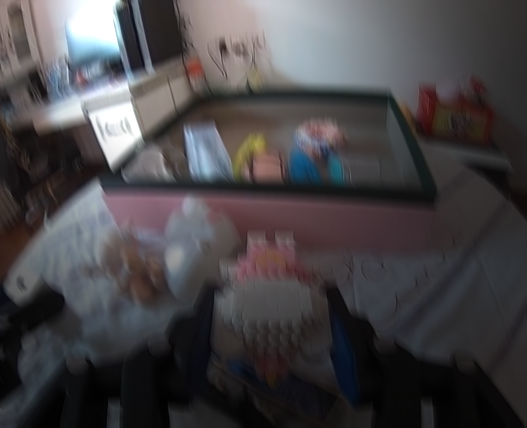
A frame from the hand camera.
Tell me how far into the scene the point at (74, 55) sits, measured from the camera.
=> 1.262 m
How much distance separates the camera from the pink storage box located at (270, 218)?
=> 0.206 m
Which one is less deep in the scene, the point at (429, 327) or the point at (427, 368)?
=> the point at (427, 368)
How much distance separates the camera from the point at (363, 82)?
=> 1.174 m
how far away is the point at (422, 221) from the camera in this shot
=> 0.174 m
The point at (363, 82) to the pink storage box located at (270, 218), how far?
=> 1.236 m
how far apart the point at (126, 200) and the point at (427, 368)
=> 0.248 m
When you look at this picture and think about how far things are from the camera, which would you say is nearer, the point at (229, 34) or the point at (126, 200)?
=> the point at (126, 200)
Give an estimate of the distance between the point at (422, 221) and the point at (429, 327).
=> 0.072 m
